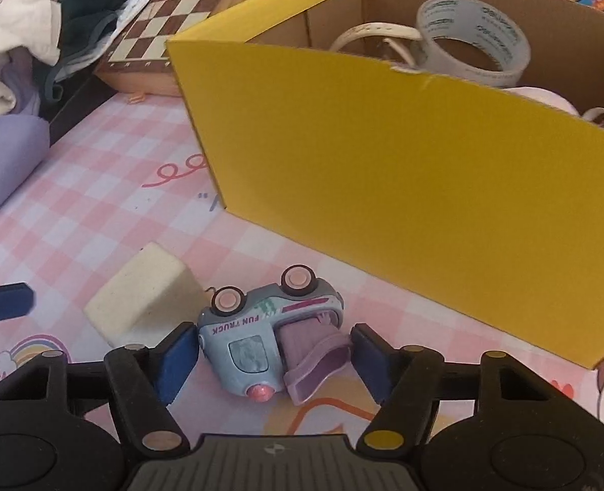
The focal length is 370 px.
Seen from the camera, the spot at pixel 143,489 lies at a depth of 4 cm.
Checking the spot at pixel 22,20 against the spot at pixel 423,423, the farther from the camera turns out to be the spot at pixel 22,20.
The z-distance from the camera to the spot at pixel 253,225 is 23 cm.
The depth of the spot at pixel 60,68 is 33 cm.
